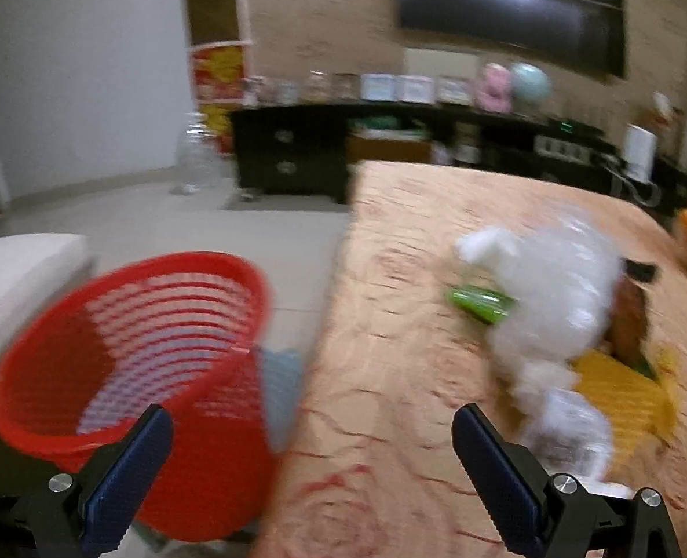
I want the depth gap: how far behind the surface at 386,507 is the surface at 485,362? -> 9.2 centimeters
what depth is the surface at 384,168 at -> 67.3 centimeters
Quick one: the surface at 94,177 or the surface at 128,272, which is farther out from the camera? -> the surface at 94,177
What distance is the surface at 168,109 from the camera at? -> 180.2 centimeters
How far would I have to move to get from the surface at 386,507 to the surface at 94,177 in a straight line? -> 282.0 centimeters
Estimate depth: the surface at 164,115. -> 182.8 centimeters
